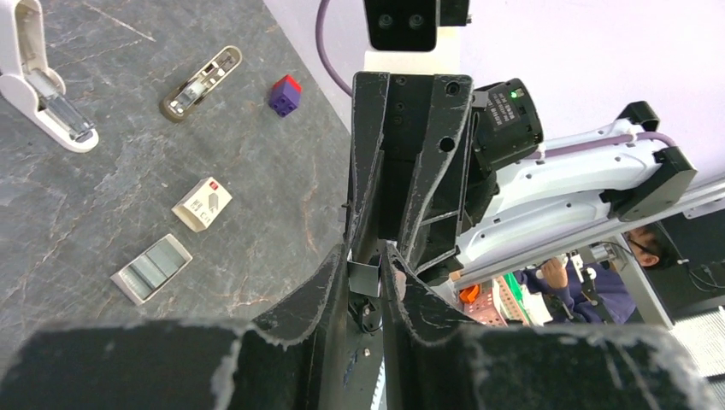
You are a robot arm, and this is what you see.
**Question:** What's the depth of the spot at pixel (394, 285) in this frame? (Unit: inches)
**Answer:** Roughly 3.9 inches.

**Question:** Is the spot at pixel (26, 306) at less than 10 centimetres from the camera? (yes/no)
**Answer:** No

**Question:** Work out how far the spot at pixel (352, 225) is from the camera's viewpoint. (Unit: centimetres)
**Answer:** About 17.1 centimetres from the camera.

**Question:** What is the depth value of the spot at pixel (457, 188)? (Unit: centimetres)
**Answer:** Estimated at 21.4 centimetres.

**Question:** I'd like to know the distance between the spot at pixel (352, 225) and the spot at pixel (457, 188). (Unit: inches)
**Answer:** Roughly 3.0 inches.

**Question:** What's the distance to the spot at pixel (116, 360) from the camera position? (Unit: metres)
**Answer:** Roughly 0.032 metres.

